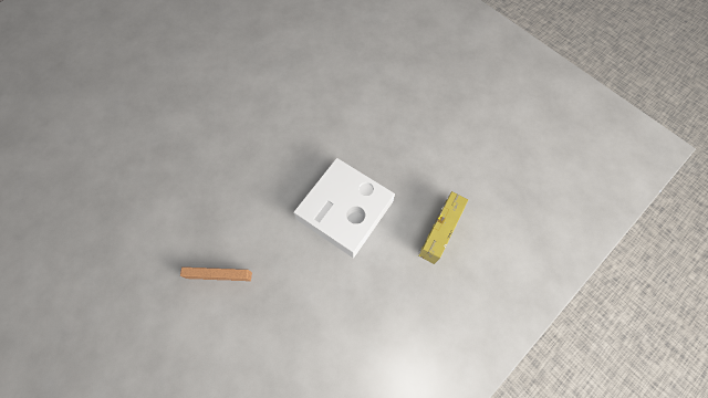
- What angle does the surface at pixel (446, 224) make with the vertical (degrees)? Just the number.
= 90
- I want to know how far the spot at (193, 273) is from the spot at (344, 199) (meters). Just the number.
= 0.226
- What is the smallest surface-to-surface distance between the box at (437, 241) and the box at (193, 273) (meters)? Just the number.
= 0.233
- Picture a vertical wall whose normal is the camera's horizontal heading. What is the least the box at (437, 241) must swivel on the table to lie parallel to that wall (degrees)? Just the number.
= 61
